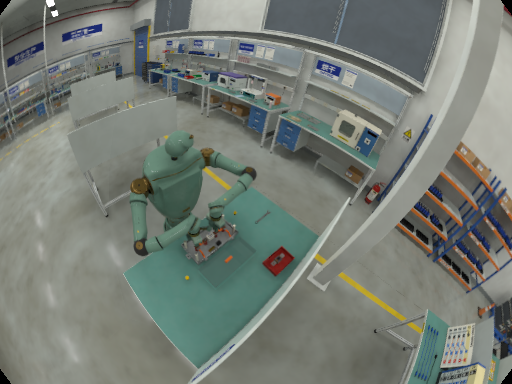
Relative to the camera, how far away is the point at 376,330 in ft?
4.60

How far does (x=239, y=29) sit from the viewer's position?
3.23 metres

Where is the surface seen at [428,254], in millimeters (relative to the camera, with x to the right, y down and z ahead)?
(3211, 1163, 2298)

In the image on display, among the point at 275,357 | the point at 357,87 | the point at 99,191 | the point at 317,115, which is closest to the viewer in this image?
the point at 275,357

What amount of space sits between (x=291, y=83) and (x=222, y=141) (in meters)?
1.83

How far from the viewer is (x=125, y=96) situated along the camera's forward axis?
2705 mm

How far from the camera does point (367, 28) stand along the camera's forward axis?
70.54 inches

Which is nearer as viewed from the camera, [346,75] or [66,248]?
[66,248]

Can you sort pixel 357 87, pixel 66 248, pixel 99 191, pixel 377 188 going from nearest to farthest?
pixel 66 248 < pixel 99 191 < pixel 357 87 < pixel 377 188

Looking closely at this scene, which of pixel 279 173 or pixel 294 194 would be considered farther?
pixel 279 173

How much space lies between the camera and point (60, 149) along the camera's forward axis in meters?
2.57

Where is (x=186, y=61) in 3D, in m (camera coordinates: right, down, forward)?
(-2.252, -4.229, 4.761)

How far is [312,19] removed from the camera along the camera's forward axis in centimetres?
224.1

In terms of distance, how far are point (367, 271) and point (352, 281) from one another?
0.32 meters

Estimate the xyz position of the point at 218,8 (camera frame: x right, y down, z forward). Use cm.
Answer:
(-97.9, -479.0, 314.7)

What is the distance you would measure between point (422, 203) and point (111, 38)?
1436.8 cm

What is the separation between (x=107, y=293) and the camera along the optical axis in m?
1.28

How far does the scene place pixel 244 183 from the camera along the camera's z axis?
1038 mm

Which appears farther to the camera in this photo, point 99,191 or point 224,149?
point 224,149

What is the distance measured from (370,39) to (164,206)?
140.42 inches

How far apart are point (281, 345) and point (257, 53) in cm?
486.5

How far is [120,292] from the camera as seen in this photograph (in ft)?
4.42

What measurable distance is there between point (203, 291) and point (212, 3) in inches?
241.52
